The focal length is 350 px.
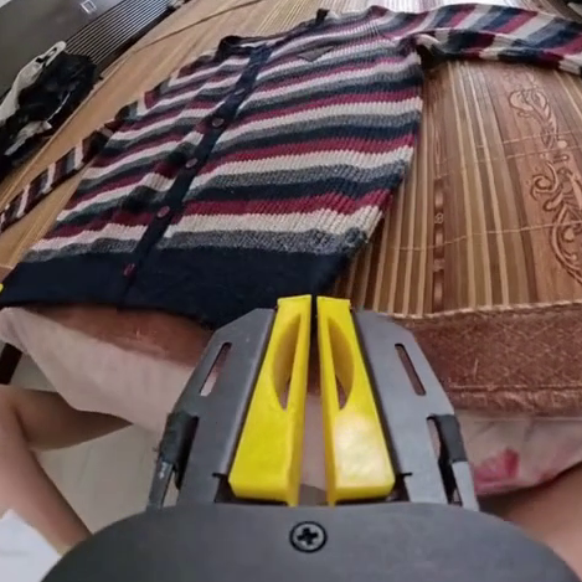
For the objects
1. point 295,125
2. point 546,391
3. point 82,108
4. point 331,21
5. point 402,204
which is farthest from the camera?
point 82,108

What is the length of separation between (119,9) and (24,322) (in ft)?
6.50

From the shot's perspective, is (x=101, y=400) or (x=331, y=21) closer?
(x=101, y=400)

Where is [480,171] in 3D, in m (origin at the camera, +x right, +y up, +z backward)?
(0.163, 0.100, -0.260)

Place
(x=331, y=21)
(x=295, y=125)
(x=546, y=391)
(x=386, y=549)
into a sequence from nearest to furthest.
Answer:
1. (x=386, y=549)
2. (x=546, y=391)
3. (x=295, y=125)
4. (x=331, y=21)

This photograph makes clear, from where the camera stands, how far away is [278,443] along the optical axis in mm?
68

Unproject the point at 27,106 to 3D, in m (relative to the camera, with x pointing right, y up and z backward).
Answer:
(-0.878, 0.574, -0.861)

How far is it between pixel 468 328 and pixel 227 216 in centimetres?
26.3

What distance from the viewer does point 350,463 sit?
6.3 centimetres

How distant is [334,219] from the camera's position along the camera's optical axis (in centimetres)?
30.4

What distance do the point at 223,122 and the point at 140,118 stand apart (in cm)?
27.0

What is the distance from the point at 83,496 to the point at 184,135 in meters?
1.18

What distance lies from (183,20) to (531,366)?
5.202 feet

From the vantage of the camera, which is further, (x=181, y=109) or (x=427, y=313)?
(x=181, y=109)

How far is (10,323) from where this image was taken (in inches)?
19.39

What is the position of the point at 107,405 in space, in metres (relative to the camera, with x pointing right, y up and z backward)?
(-0.247, -0.155, -0.426)

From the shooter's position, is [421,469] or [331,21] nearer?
[421,469]

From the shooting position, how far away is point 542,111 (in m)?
0.24

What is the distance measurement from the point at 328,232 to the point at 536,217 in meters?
0.17

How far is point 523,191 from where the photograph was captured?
0.745ft

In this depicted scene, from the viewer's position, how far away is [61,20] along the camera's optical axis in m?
1.18

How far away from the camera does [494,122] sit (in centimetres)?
27.4

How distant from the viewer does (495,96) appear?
0.939ft
